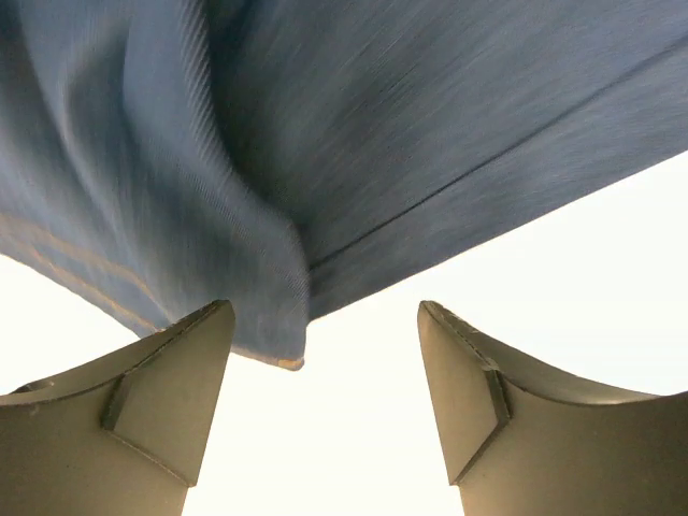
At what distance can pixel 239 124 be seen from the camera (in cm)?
12.9

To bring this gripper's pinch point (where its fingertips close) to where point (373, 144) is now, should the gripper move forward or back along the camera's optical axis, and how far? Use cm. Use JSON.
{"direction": "back", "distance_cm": 2.6}

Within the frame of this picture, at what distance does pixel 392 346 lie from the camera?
7.71 inches

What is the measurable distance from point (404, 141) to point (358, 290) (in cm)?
7.0

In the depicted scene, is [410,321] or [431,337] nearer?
[431,337]

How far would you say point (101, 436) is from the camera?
69mm

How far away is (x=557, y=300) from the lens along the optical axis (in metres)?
0.15

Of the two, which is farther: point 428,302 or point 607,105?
point 428,302

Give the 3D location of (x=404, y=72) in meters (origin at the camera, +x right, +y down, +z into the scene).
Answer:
(0.018, -0.049, 0.107)

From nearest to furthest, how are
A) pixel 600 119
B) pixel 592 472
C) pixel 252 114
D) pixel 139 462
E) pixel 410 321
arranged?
pixel 592 472, pixel 139 462, pixel 600 119, pixel 252 114, pixel 410 321

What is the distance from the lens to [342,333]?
0.20m

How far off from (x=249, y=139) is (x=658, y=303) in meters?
0.15

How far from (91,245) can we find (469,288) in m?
0.16

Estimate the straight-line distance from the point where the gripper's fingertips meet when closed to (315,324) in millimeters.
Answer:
50

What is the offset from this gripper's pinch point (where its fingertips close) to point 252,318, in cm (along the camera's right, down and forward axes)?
(-3.1, 0.7, 2.8)

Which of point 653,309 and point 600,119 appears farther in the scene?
point 653,309

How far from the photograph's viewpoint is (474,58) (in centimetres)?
10.1

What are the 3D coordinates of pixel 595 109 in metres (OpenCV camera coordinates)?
(0.064, -0.038, 0.102)

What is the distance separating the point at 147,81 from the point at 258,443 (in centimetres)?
25.9

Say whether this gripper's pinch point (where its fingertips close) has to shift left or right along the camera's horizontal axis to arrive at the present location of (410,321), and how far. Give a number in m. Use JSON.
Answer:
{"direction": "right", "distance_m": 0.037}

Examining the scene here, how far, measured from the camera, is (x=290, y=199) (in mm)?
146

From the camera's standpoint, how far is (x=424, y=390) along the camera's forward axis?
0.22m

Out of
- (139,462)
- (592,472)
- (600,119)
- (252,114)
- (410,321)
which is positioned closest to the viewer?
(592,472)

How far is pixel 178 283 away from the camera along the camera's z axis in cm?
17.0

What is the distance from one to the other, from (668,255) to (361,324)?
11.3 cm

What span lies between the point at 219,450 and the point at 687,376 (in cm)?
26.3

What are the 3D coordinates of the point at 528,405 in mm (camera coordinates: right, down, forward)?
(29, 21, 63)
